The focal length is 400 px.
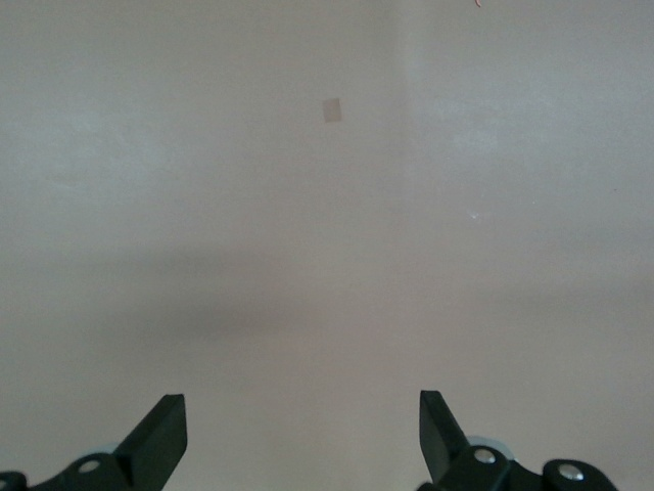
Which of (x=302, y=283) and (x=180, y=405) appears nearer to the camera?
(x=180, y=405)

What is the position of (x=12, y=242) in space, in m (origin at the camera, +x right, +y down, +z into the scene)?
(-0.466, -0.010, 0.576)

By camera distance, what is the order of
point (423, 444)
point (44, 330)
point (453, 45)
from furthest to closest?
1. point (44, 330)
2. point (453, 45)
3. point (423, 444)

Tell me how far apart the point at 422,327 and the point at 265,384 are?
0.835ft

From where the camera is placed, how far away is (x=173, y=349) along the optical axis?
600mm

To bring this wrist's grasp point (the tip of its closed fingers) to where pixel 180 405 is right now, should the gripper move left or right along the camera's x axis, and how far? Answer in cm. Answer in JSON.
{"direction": "left", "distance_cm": 4.4}

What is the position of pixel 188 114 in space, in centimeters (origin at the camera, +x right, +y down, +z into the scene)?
(-19.4, -18.6, 54.0)

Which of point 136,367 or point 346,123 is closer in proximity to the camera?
point 346,123

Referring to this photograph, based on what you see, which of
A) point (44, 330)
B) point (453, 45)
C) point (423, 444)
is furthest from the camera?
point (44, 330)

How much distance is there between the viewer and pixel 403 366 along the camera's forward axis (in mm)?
598

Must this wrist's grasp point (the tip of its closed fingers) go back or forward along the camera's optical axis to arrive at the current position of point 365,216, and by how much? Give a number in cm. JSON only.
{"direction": "forward", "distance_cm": 39.5}

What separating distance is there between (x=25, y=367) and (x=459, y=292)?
674 millimetres

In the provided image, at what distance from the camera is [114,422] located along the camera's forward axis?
0.62 metres

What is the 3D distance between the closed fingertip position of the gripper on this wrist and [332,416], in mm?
492

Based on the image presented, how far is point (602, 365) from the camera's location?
59.1 centimetres

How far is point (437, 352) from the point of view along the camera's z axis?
593mm

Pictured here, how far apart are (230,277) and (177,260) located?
0.267ft

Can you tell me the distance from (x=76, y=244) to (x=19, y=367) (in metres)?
0.22

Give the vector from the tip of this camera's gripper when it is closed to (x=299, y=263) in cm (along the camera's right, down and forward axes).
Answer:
(-3.3, -4.3, 40.9)

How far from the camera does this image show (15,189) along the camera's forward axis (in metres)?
0.56

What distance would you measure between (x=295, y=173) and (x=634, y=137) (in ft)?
1.52

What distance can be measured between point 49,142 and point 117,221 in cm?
14.0

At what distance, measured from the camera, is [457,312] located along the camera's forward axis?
1.906ft

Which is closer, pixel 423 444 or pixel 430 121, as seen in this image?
pixel 423 444

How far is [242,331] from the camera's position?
59.3 cm

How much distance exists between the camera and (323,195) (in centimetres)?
55.5

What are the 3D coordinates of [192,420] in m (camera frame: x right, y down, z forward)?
(-0.217, 0.269, 0.621)
